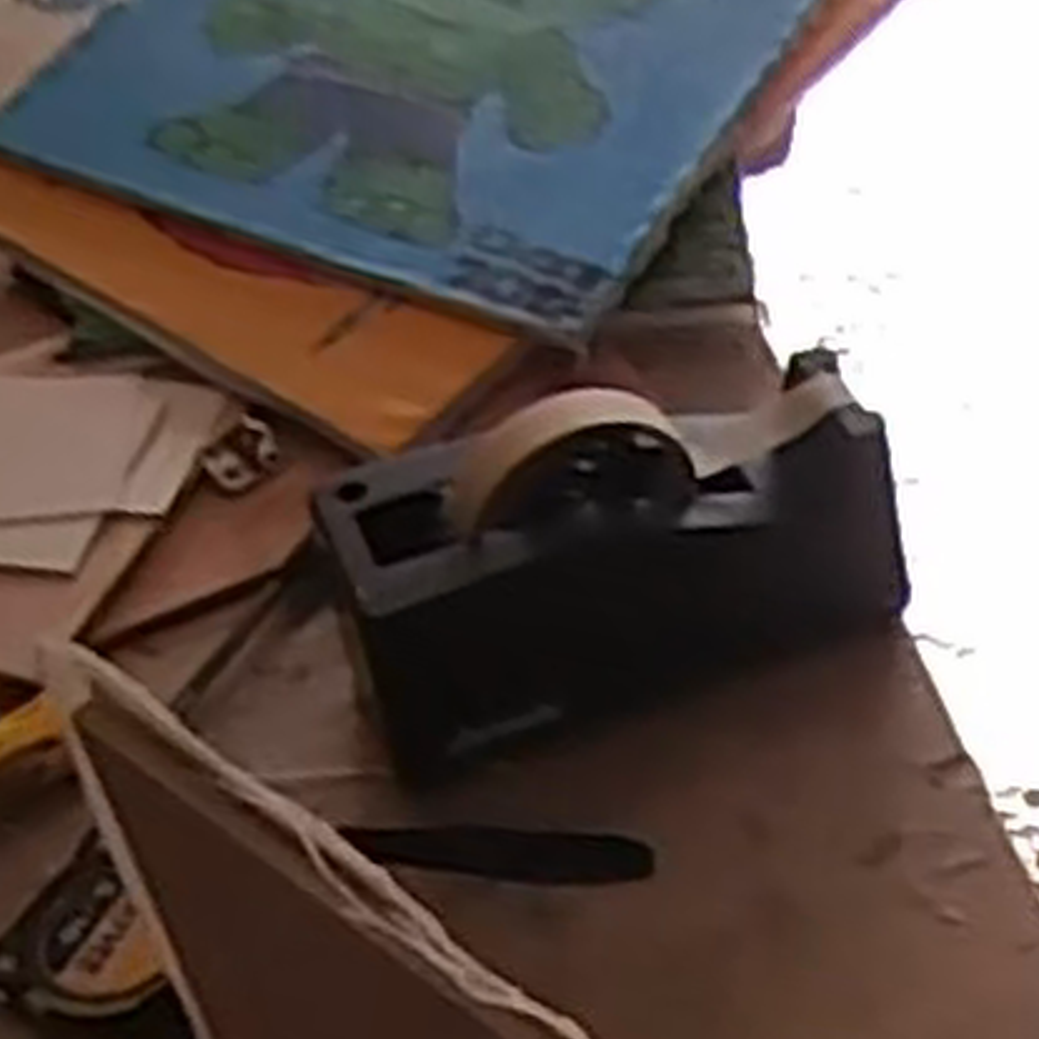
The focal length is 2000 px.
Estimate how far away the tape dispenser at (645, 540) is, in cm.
70.6
